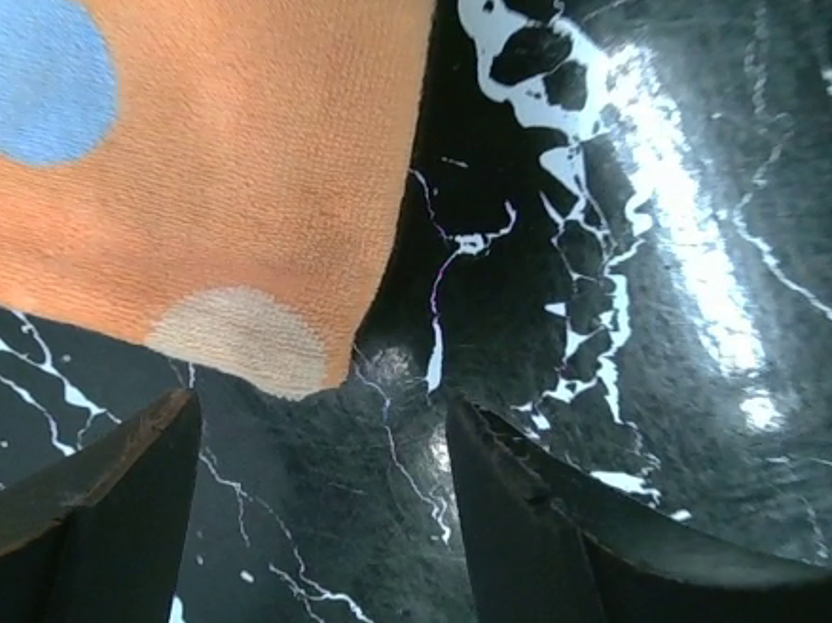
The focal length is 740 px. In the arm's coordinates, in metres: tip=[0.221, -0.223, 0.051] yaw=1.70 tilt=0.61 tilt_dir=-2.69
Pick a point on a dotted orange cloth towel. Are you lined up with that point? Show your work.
Dotted orange cloth towel: pixel (105, 97)
Spot straight below the gripper: (352, 369)
Gap right in the picture ≈ -0.059 m
Gap up in the picture ≈ 0.061 m
Picture right, in the arm's axes = (cos(yaw), sin(yaw)) = (cos(1.70), sin(1.70)) = (-0.129, 0.992)
Picture up, in the arm's axes = (-sin(yaw), cos(yaw)) = (-0.992, -0.129)
Move = gap right × picture right + gap up × picture up = -0.059 × (-0.129, 0.992) + 0.061 × (-0.992, -0.129) = (-0.053, -0.066) m
New position = tip + move = (0.221, -0.223) + (-0.053, -0.066) = (0.168, -0.289) m
Length of the move = √((-0.053)² + (-0.066)²) = 0.085 m
Lined up (within 0.02 m)? 0.085 ≥ 0.02, so no
